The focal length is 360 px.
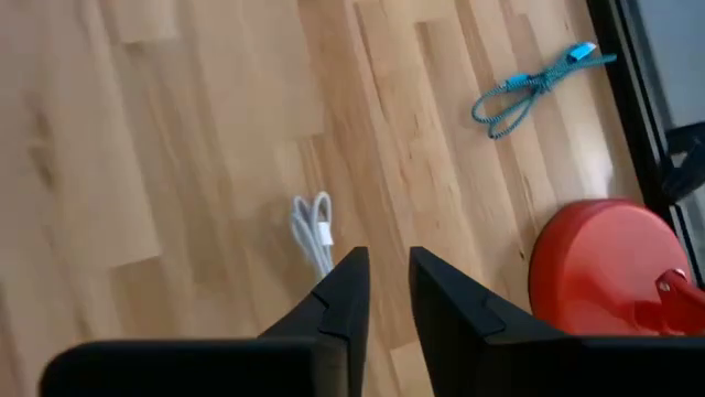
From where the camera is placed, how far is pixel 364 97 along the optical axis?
282mm

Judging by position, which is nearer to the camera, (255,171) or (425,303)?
(425,303)

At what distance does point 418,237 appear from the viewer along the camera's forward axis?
11.16 inches

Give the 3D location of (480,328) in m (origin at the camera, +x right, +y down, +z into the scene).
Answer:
(0.021, 0.022, 0.060)

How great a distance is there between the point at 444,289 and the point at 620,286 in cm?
29.9

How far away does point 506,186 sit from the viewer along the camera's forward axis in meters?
0.306

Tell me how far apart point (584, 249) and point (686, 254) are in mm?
123

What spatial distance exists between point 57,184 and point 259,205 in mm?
126

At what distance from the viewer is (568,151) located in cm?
32.5

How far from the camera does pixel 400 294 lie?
0.276 meters

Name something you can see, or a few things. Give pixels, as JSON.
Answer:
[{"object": "light-blue cable", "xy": [533, 85]}, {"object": "white cable", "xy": [312, 231]}]

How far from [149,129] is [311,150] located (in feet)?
0.365

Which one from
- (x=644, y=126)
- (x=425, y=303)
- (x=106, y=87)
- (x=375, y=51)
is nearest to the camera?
(x=425, y=303)

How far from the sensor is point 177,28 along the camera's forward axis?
0.828 ft

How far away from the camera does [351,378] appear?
0.216 feet

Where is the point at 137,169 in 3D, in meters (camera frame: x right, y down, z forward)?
(-0.149, -0.021, 0.239)

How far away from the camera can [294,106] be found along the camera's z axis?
0.880 ft

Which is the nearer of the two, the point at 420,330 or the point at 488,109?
the point at 420,330
